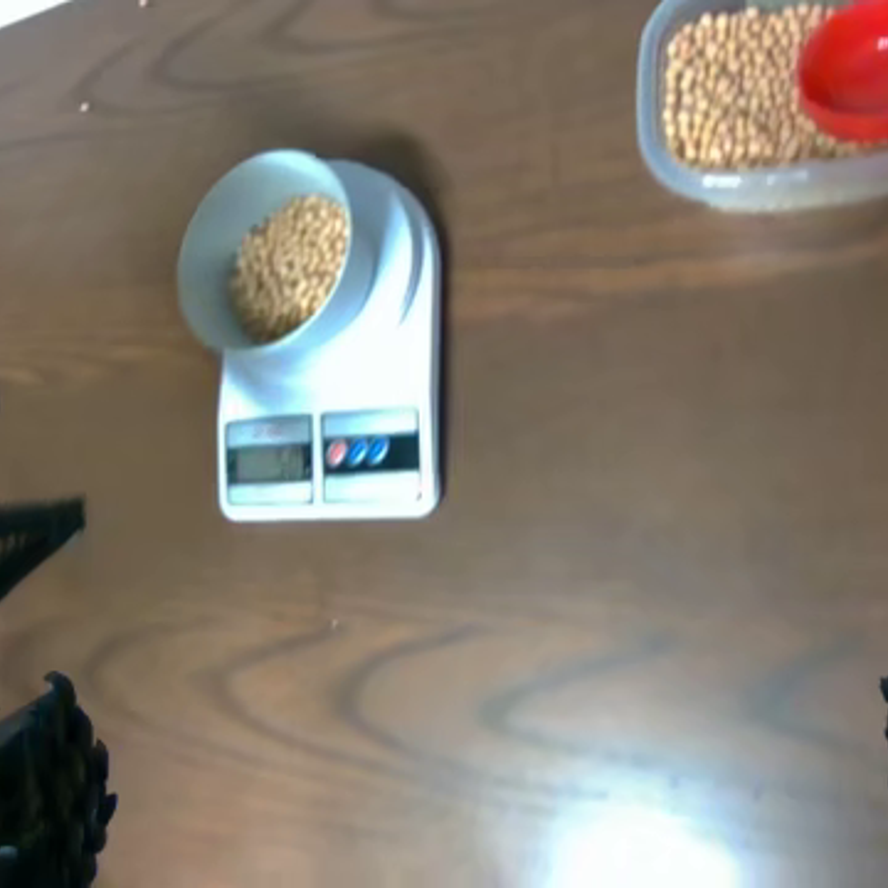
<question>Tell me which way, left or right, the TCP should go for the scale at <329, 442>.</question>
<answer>left</answer>
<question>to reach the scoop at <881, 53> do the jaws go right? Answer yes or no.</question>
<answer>yes</answer>
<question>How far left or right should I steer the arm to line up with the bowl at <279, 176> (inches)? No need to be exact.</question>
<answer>4 in left</answer>
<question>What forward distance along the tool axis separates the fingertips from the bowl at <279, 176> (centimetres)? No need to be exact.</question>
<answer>approximately 41 cm</answer>
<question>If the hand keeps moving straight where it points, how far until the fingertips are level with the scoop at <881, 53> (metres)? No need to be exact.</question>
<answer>approximately 0.33 m</answer>
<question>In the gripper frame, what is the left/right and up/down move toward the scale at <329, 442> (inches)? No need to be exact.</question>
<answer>3 in left and 5 in down</answer>
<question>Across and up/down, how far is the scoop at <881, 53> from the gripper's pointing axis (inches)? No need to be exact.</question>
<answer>7 in right and 3 in up</answer>
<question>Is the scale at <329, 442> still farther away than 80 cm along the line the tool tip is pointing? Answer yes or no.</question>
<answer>no</answer>
